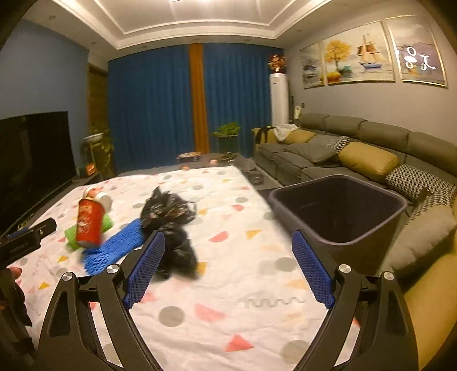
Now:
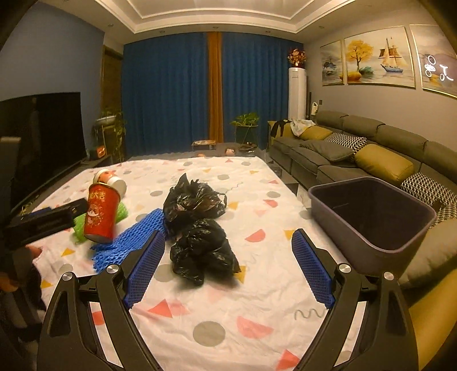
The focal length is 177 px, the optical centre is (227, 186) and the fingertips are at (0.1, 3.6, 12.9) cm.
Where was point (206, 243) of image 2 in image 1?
[169, 243]
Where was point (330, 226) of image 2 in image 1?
[291, 224]
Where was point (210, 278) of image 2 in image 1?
[175, 272]
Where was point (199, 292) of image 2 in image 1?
[166, 283]
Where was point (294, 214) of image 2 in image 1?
[258, 216]
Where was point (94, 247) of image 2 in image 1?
[84, 251]
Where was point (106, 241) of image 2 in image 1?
[94, 246]
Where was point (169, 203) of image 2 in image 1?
[144, 212]
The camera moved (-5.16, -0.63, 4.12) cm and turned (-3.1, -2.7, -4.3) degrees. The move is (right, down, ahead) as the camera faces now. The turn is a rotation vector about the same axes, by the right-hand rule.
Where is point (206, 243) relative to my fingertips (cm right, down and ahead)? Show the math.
In image 1: (169, 243)
Lens distortion: too large to triangulate
Depth ~ 19.9 cm
Right of the camera ~ -2.5 cm
Down from the camera ~ 6.7 cm
From the fingertips = (right, down, depth) - fingertips = (-2.5, 6.7, 19.9) - (0.1, 3.6, 12.9) = (-2.6, 3.1, 7.0) cm
Between the fingers? no
